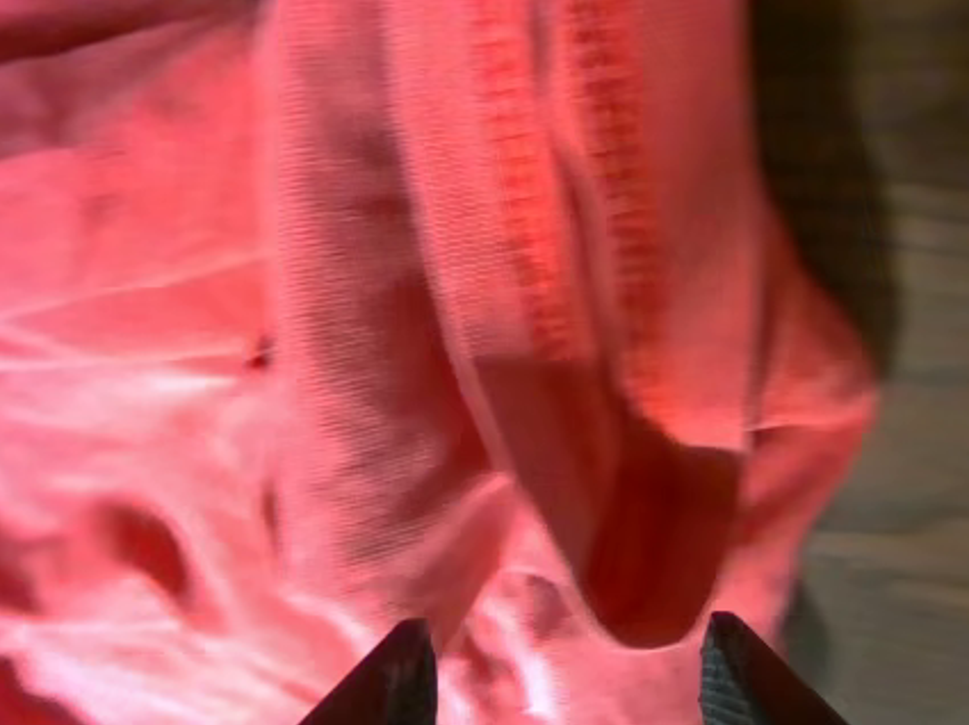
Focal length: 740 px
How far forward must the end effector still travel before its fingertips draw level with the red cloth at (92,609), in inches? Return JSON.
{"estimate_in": 3.8}

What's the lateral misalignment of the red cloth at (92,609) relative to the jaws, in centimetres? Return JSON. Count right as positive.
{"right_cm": -13.8}

